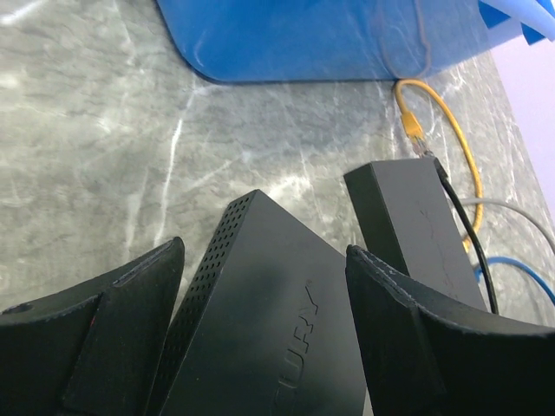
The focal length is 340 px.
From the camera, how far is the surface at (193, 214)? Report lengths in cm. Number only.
16.4
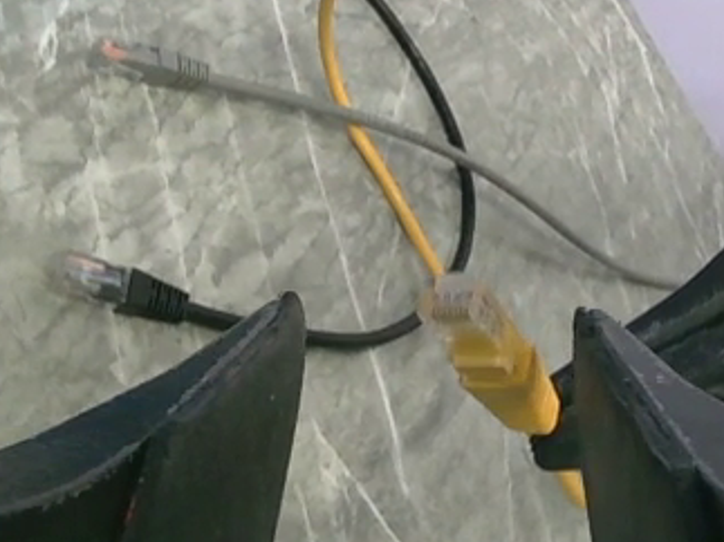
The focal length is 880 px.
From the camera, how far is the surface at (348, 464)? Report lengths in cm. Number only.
32.9
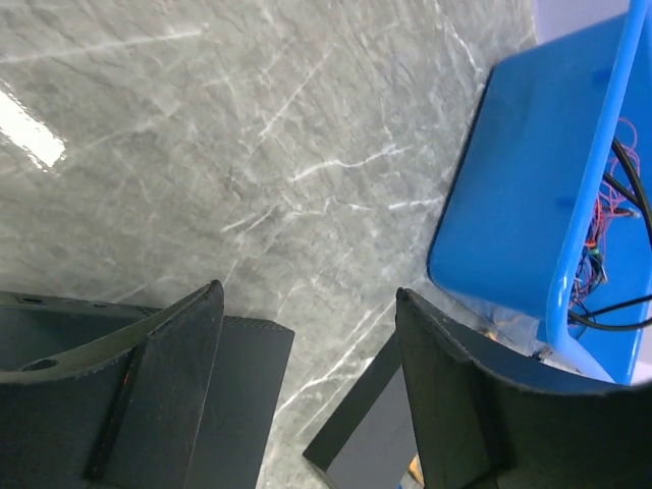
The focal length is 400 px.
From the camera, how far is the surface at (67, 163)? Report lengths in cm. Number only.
16.8
